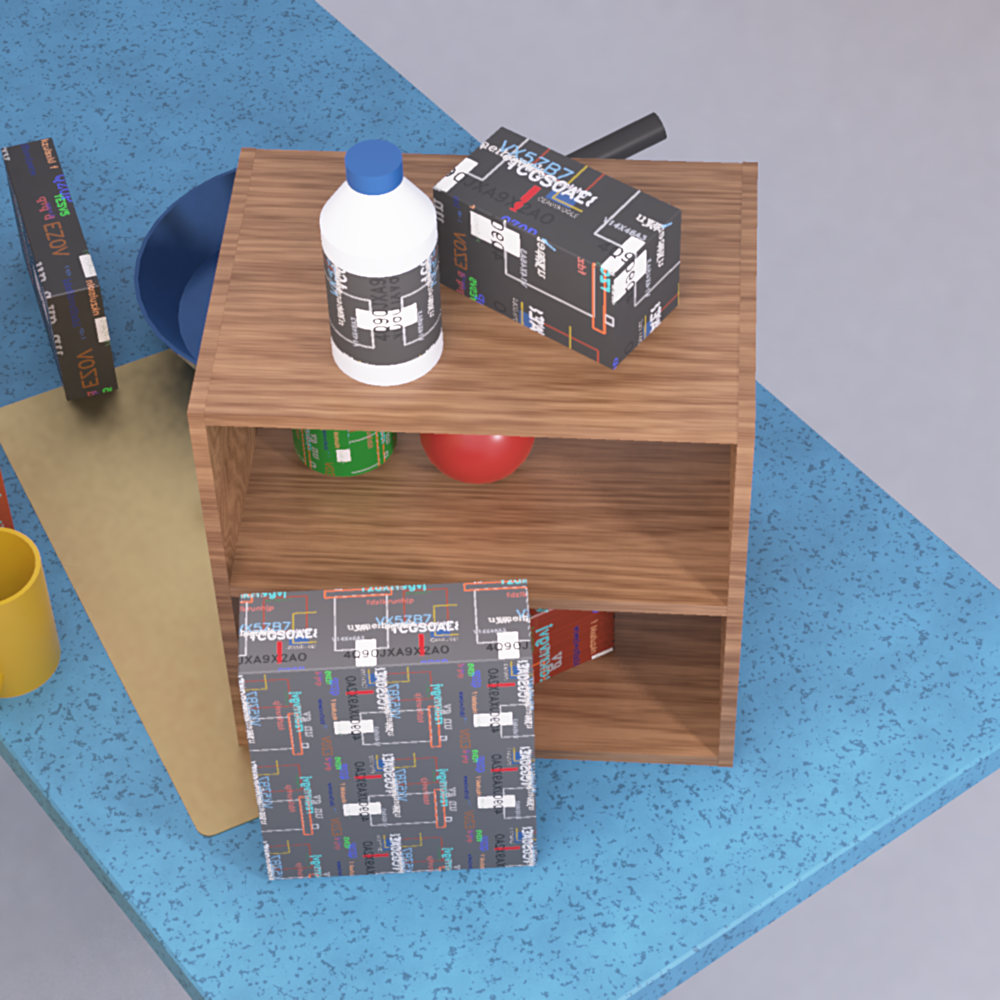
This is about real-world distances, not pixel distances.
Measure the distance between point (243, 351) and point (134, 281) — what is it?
43.4cm

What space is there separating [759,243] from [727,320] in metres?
1.389

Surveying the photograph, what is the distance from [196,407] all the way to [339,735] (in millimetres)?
204

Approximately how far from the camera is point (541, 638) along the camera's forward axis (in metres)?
1.693

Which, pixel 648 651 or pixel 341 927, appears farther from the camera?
pixel 648 651

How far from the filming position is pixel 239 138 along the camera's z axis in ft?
6.904

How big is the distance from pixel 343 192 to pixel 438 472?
267 millimetres

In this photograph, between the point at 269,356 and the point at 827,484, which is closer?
the point at 269,356

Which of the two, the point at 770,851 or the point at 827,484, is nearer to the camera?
the point at 770,851

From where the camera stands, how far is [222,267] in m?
1.564

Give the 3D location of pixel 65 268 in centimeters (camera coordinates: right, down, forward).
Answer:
(-29.6, -15.8, 185.9)

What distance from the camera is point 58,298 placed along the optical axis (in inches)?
72.59

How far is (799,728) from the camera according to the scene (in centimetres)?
170.9

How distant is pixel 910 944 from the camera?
7.565 ft

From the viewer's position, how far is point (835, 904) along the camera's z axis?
2.335 m

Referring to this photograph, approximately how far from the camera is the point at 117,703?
1.735 metres

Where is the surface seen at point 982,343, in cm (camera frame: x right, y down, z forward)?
(49.3, -16.0, 278.7)
